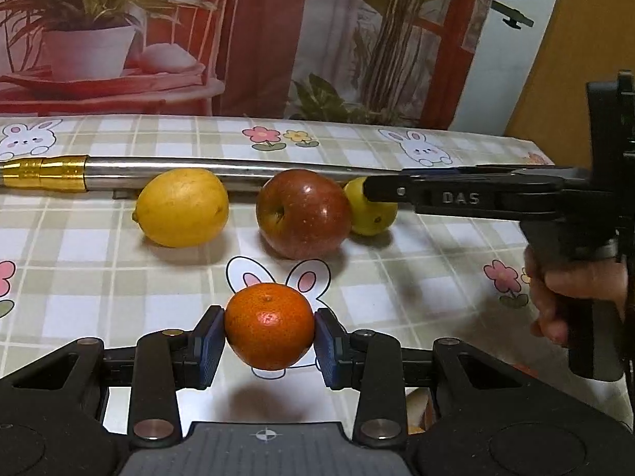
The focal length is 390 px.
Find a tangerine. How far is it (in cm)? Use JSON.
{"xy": [269, 324], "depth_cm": 13.0}
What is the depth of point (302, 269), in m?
0.27
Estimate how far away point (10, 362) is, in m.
0.18
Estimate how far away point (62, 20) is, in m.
0.45
